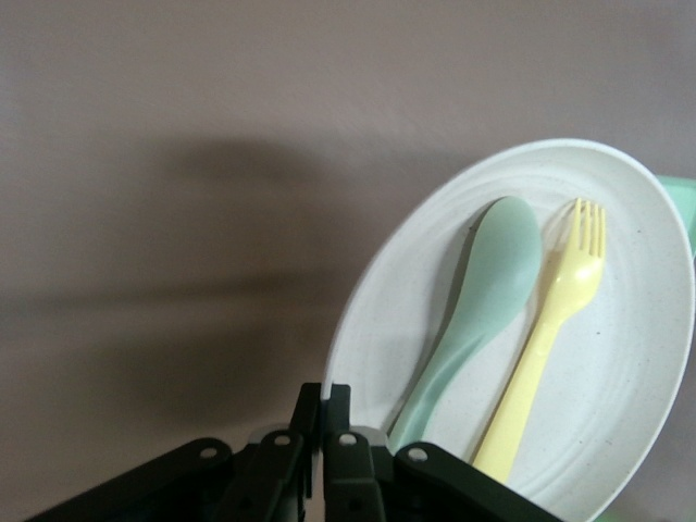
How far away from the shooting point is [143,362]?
10.94 inches

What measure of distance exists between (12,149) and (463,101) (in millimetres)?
301

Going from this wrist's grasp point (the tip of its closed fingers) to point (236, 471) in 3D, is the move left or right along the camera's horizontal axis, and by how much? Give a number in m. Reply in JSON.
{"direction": "left", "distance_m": 0.020}

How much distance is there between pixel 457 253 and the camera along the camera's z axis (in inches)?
6.67

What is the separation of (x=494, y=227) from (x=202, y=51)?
0.198 meters

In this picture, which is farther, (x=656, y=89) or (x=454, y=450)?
(x=656, y=89)

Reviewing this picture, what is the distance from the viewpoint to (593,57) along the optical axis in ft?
1.270

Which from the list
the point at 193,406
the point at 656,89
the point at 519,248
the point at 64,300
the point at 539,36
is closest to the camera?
the point at 519,248

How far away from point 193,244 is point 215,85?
0.326 ft

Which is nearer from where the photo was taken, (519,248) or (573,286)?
(519,248)

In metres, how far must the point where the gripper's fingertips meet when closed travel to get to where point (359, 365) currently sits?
0.026

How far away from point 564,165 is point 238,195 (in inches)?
7.65

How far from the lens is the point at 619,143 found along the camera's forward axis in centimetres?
43.6

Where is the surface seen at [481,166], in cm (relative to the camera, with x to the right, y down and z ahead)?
(4.7, -3.6, 15.1)

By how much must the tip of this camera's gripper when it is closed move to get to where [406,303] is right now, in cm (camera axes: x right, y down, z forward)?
(3.2, -4.7, 0.4)

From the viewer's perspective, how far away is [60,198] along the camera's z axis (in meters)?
0.234

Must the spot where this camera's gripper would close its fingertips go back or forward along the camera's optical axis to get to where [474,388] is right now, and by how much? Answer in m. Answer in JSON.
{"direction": "forward", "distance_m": 0.030}

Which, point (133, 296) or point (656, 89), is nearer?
point (133, 296)

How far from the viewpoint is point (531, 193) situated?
17.0 cm

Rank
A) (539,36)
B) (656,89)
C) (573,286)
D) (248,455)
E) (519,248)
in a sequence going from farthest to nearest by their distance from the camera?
1. (656,89)
2. (539,36)
3. (573,286)
4. (519,248)
5. (248,455)

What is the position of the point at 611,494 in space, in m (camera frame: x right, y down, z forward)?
(0.133, 0.117, 0.213)

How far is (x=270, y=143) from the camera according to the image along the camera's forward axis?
27.7 cm

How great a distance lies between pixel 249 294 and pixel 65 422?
140 mm

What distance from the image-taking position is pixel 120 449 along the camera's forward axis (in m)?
0.287

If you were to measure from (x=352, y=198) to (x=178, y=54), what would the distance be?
14.4 centimetres

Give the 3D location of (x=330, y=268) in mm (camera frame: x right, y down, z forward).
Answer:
(-16, 2, 322)

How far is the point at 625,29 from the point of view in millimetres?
395
